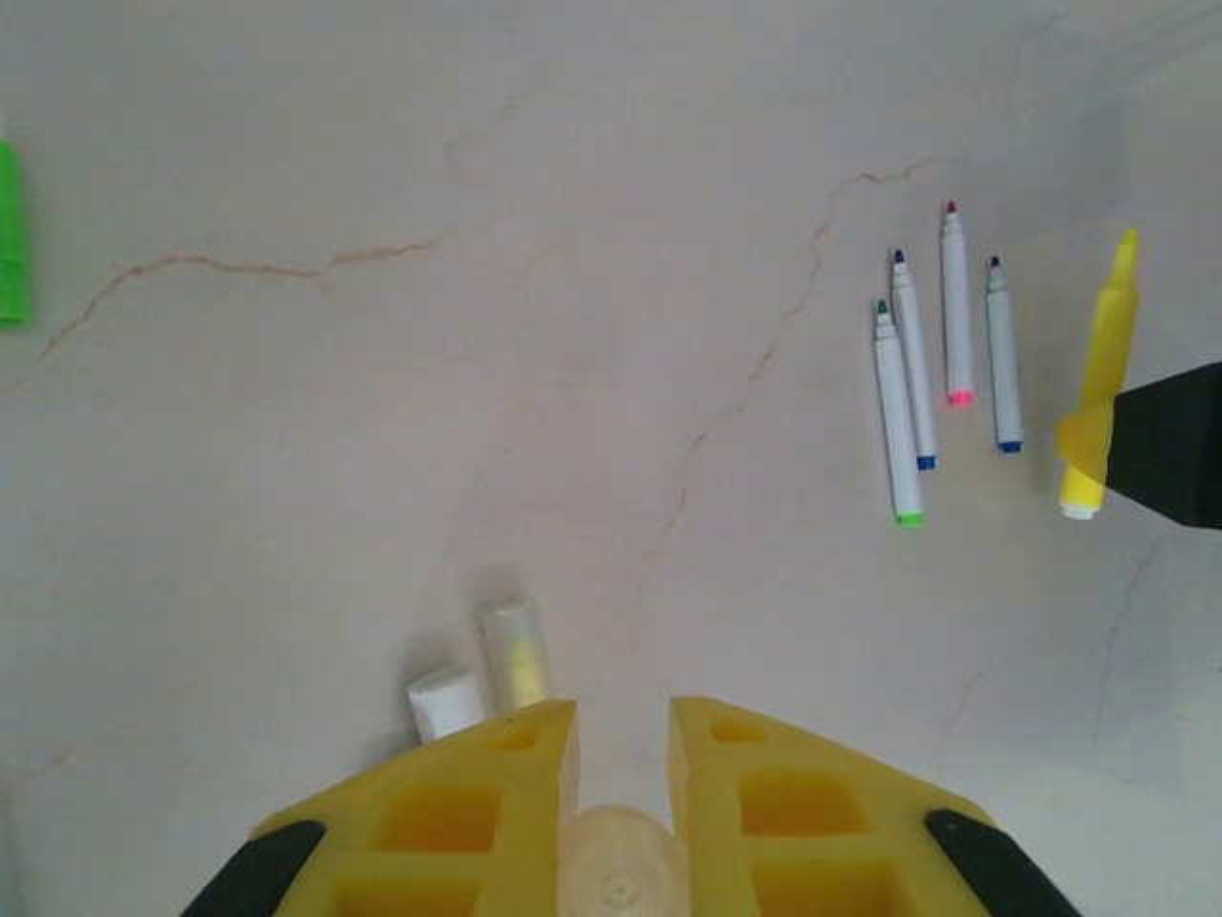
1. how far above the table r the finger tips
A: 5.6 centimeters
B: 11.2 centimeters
B
